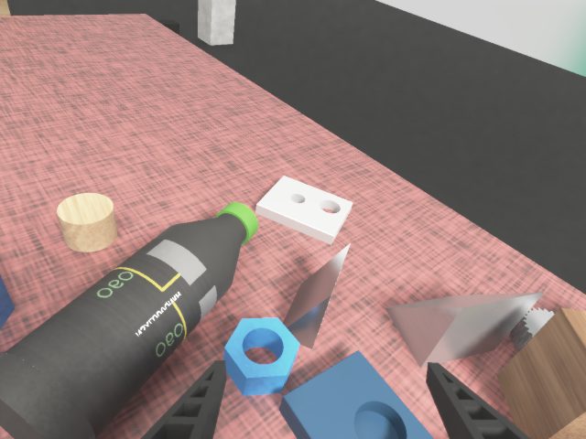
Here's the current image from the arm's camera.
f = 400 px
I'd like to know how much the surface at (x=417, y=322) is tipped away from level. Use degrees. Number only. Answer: 90
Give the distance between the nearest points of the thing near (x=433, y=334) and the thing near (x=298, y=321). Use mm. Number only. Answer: 40
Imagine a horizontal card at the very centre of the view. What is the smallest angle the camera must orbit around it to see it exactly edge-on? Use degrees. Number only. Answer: 39
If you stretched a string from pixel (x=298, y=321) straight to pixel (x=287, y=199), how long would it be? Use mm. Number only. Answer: 142
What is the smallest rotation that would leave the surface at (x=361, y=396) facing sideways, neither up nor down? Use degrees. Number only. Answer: 90
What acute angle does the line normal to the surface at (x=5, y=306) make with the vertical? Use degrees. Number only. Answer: 90
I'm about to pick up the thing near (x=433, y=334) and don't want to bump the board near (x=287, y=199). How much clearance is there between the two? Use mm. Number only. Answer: 72
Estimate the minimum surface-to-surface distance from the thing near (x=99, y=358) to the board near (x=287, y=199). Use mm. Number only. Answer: 46
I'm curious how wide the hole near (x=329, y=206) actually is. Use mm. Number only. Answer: 20
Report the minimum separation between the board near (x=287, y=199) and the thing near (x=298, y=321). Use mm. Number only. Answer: 55
